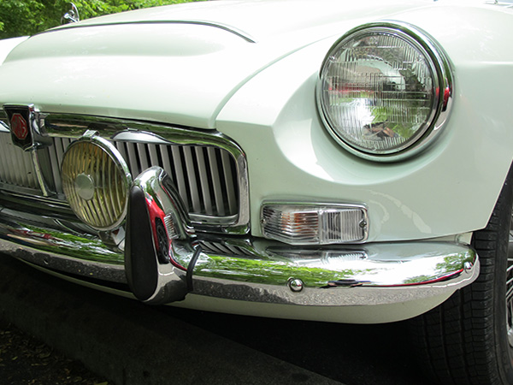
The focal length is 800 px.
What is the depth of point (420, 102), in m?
1.103
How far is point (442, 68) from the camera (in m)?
1.085
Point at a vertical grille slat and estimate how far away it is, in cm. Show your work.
Pixel: (216, 181)
Edges: (210, 147), (221, 216)
Size in the image = √((221 − 210)² + (216 − 147)²) = 70 px
True size ≈ 10.5 cm
Depth = focal length × true size ÷ size in the image = 800 × 10.5 ÷ 70 = 120.0 cm
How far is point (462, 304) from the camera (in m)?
1.221
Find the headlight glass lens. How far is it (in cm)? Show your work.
Pixel: (380, 89)
Edges: (358, 151), (401, 31)
Size in the image = √((401 − 358)² + (151 − 31)²) = 127 px
True size ≈ 17.9 cm
Depth = focal length × true size ÷ size in the image = 800 × 17.9 ÷ 127 = 112.8 cm
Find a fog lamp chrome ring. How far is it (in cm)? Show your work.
Pixel: (96, 181)
Edges: (85, 133), (109, 229)
Size in the image = √((109 − 85)² + (229 − 133)²) = 99 px
True size ≈ 15.1 cm
Depth = focal length × true size ÷ size in the image = 800 × 15.1 ÷ 99 = 122.0 cm
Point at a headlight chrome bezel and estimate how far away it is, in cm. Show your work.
Pixel: (439, 88)
Edges: (384, 160), (411, 25)
Size in the image = √((411 − 384)² + (160 − 25)²) = 138 px
True size ≈ 18.9 cm
Depth = focal length × true size ÷ size in the image = 800 × 18.9 ÷ 138 = 109.6 cm
